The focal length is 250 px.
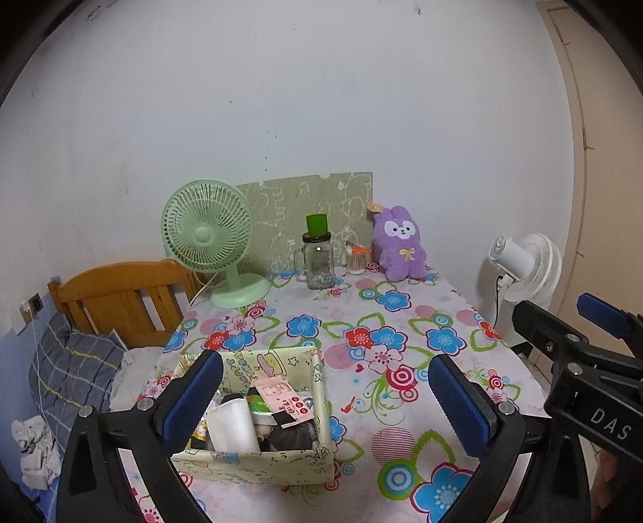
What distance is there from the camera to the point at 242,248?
527 mm

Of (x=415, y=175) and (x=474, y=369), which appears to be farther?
(x=415, y=175)

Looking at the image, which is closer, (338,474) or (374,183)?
(338,474)

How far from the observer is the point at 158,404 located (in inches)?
2.63

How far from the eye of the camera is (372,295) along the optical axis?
1.953ft

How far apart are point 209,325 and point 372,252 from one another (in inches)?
20.48

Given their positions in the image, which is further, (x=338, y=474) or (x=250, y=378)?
(x=250, y=378)

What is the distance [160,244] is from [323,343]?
62.9 cm

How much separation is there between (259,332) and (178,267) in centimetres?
40.2

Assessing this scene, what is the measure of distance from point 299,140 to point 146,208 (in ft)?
1.739

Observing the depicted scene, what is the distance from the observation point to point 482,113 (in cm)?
56.8

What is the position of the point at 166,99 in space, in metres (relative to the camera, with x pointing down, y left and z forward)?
(-0.548, 0.475, 0.481)

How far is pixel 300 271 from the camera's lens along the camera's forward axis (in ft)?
2.485

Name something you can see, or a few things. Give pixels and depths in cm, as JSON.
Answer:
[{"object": "white folded cloth", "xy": [233, 426], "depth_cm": 21.3}, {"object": "white standing fan", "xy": [526, 265], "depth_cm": 61.5}, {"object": "pink printed packet", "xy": [283, 398], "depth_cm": 26.4}, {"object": "green desk fan", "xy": [209, 241], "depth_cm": 47.2}]

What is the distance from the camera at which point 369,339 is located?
0.454 metres

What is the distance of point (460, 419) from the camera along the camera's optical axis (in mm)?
74

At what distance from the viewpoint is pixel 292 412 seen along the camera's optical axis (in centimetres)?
24.4

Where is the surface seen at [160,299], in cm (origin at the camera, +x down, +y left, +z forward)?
(6.6, 57.4, 73.5)
